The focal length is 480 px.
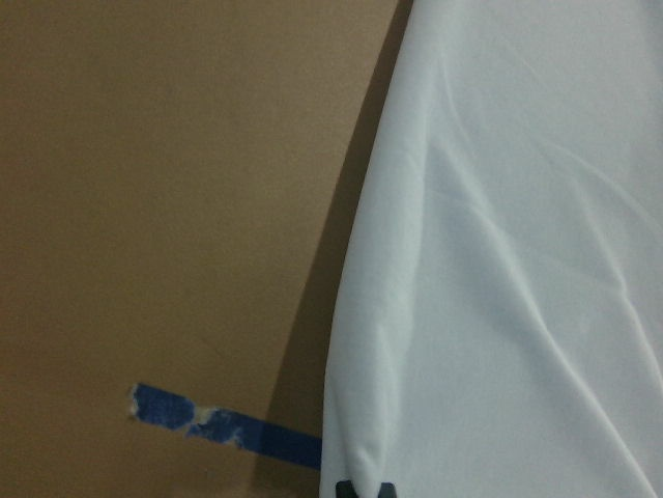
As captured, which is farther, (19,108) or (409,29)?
(409,29)

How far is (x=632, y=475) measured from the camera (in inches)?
9.43

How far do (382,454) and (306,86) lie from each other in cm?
13.1

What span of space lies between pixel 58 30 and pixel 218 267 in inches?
3.33

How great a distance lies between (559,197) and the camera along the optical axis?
0.238 metres

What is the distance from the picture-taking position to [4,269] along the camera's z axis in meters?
0.131

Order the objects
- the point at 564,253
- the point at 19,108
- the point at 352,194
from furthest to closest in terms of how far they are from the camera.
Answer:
the point at 564,253, the point at 352,194, the point at 19,108

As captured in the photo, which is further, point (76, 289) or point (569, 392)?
point (569, 392)

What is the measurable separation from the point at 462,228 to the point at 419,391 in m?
0.071

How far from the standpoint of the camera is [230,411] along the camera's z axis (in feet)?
0.509

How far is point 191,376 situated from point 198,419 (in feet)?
0.045

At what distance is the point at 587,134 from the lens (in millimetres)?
252

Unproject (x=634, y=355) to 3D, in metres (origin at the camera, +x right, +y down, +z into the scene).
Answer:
(0.160, 0.055, 0.254)

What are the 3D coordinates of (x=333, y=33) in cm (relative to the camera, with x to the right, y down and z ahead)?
(0.0, -8.4, 18.6)

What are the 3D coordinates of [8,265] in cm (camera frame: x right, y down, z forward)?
(-8.9, 0.4, 13.2)

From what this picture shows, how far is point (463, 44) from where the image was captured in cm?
21.7

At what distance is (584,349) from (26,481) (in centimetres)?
23.3

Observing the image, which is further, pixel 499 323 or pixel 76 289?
pixel 499 323

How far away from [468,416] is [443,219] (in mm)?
82

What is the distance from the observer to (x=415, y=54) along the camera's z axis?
0.203m

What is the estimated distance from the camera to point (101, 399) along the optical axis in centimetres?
13.9

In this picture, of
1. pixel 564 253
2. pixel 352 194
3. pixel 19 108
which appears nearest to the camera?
pixel 19 108

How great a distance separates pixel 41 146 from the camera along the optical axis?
138mm
